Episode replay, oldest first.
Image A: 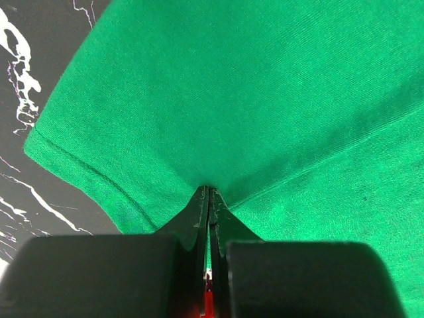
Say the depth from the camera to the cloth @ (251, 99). 11.0 cm
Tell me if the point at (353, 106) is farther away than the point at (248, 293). yes
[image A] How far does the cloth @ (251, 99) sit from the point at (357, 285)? 9.0 cm
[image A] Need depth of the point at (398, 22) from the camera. 8.4 cm
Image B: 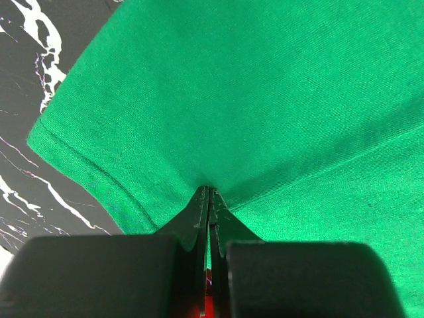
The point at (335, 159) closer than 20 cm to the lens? yes
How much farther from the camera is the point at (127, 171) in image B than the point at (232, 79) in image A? 4.5 cm
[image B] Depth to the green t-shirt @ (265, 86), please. 10.6 cm
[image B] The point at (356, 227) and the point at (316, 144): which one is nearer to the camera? the point at (316, 144)
